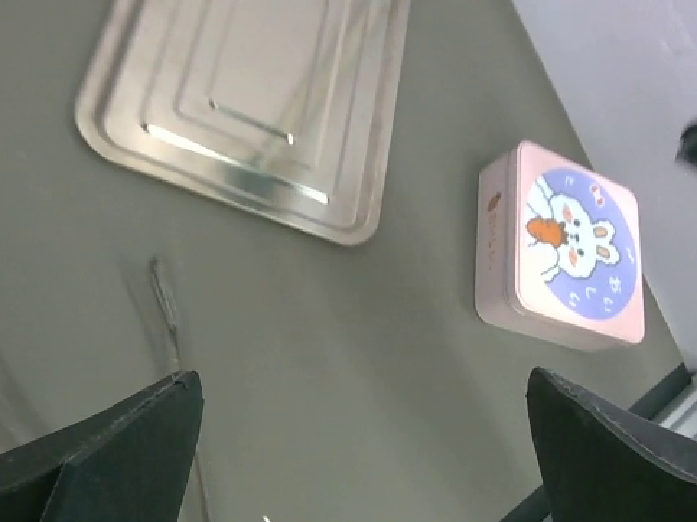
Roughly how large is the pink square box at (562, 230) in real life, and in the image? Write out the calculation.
Actual span ≈ 19.1 cm
Opposite edges: (558, 343), (565, 160)
Span in pixels = √((565 - 558)² + (343 - 160)²) = 183 px
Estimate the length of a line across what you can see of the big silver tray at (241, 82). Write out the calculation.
Actual span ≈ 27.5 cm
Opposite edges: (91, 65), (392, 107)
Span in pixels = √((392 - 91)² + (107 - 65)²) = 304 px
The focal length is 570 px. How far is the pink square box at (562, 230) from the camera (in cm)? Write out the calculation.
Distance = focal length · actual span / span in pixels = 570 · 19.1 / 183 = 59.5 cm
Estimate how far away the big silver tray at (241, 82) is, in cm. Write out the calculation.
Distance = focal length · actual span / span in pixels = 570 · 27.5 / 304 = 51.6 cm
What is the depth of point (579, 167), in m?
0.597
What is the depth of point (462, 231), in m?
0.578
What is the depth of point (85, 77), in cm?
42.8
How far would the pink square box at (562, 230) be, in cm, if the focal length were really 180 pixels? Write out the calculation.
Distance = focal length · actual span / span in pixels = 180 · 19.1 / 183 = 18.8 cm
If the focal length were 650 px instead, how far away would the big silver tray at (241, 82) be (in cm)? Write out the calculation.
Distance = focal length · actual span / span in pixels = 650 · 27.5 / 304 = 58.8 cm
